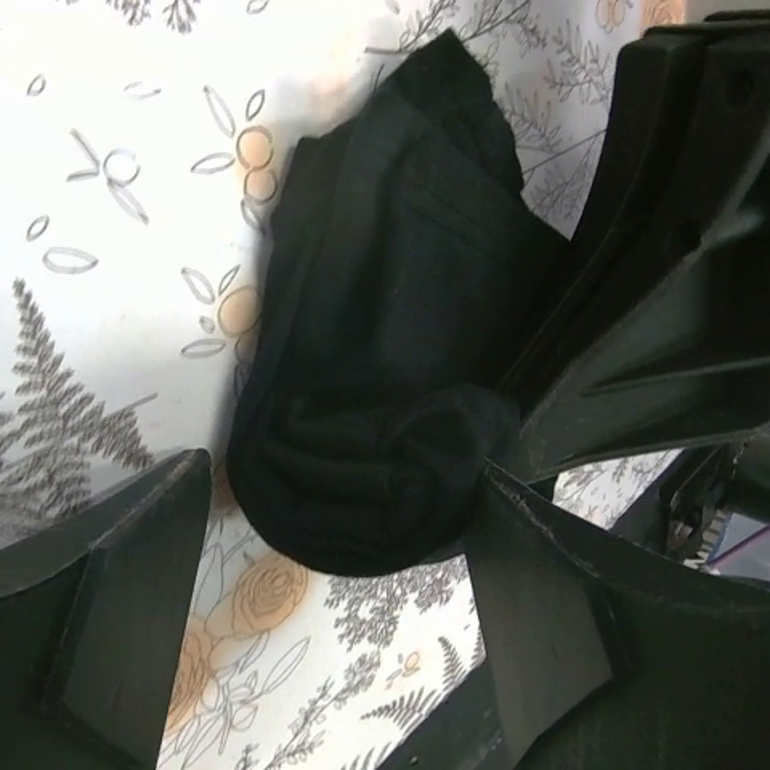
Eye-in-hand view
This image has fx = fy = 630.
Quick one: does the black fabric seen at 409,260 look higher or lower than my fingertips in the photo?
Higher
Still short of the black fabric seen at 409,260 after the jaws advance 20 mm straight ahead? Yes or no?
Yes
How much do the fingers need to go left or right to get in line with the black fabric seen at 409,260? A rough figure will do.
Right: 20 mm
